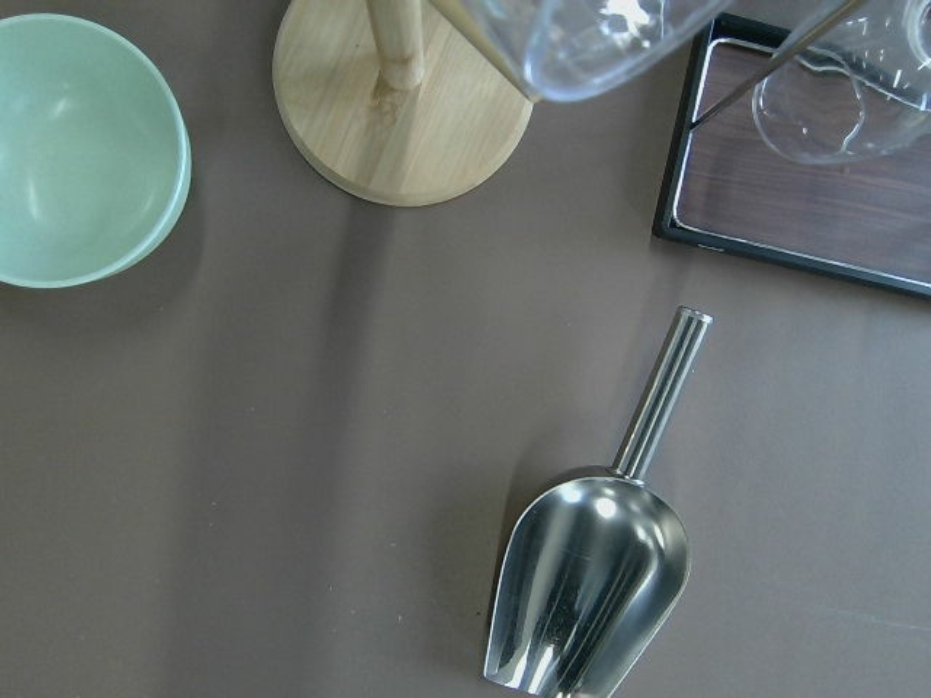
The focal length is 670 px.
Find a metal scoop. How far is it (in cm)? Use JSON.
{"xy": [588, 580], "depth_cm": 37.3}
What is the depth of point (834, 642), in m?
0.403
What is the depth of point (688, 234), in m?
0.389
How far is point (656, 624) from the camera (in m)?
0.368
